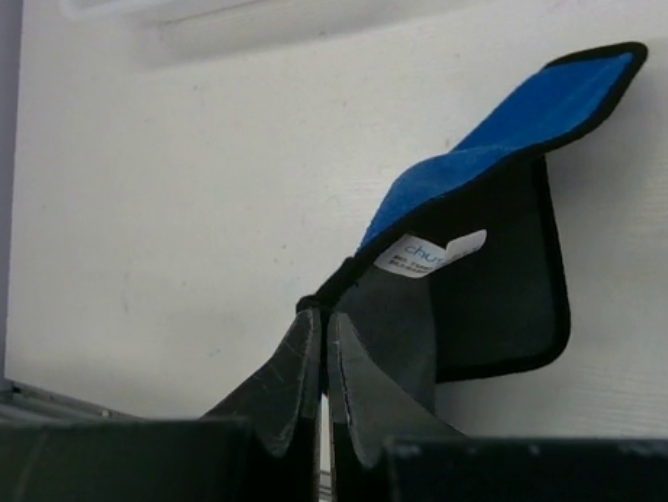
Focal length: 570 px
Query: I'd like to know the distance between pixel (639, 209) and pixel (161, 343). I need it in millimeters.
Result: It's about 459 millimeters.
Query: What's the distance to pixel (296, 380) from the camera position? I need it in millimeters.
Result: Close to 96 millimeters.
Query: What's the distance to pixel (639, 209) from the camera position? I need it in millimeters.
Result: The camera is 354 millimeters from pixel (639, 209).
